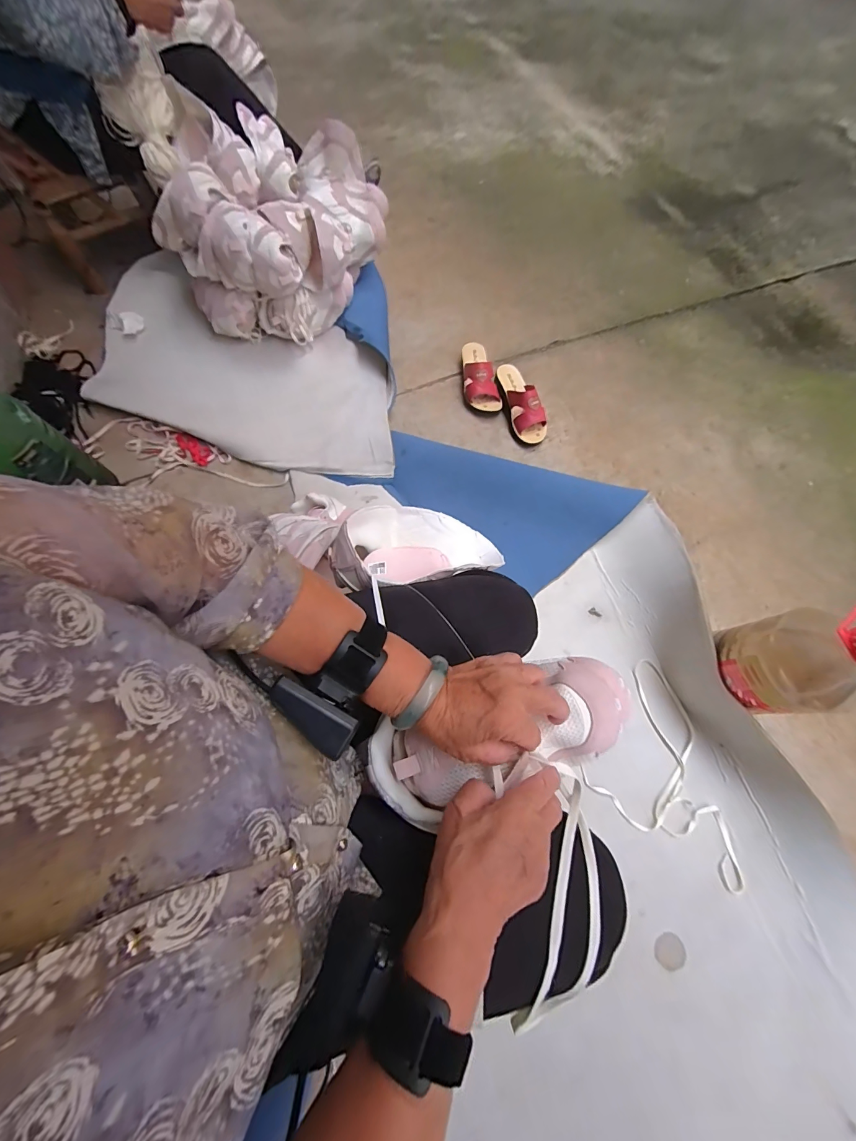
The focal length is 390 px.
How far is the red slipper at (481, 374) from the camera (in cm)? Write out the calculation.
Edge pixels: (468, 343), (487, 414)
Actual size across the view ~ 19.0 cm
Size in pixels = sqrt((487 - 468)**2 + (414 - 343)**2) = 73 px
Distance = focal length * actual size / size in pixels = 390 * 19.0 / 73 = 101.5 cm
